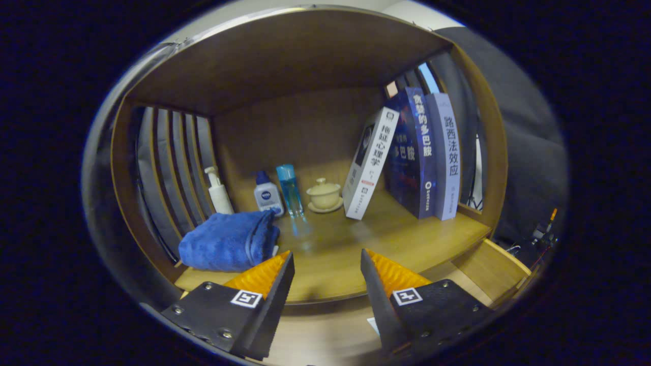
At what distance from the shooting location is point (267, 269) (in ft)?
0.350

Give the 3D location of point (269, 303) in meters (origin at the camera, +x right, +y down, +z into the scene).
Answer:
(-0.032, 0.069, 0.063)

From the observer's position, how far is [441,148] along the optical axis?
0.215 metres

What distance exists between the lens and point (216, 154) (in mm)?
385

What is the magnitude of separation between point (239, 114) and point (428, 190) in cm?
50.9

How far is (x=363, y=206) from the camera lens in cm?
31.0

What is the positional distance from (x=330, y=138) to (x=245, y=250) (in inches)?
14.48

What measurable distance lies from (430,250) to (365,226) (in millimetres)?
130

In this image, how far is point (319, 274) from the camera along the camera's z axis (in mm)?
187

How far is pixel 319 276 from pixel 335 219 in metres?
0.169

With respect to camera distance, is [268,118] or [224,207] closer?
[224,207]

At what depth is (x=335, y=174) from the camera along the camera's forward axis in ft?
1.500

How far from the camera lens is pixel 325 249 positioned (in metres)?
0.242

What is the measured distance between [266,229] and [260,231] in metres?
0.019

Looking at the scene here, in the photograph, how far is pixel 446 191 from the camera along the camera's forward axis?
226 millimetres

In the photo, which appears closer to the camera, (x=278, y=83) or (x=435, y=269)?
(x=435, y=269)

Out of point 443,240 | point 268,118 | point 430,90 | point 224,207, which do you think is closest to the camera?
point 443,240

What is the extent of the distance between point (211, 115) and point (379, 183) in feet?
1.793

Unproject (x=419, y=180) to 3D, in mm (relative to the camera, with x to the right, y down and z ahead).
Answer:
(151, -19, 254)

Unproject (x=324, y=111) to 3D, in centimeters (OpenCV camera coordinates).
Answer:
(-1.4, -24.6, 41.1)

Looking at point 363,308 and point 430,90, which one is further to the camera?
point 430,90

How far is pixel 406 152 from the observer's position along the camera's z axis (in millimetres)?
284

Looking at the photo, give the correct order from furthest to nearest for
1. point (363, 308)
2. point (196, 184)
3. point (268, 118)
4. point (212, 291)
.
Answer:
point (268, 118) > point (196, 184) > point (363, 308) > point (212, 291)
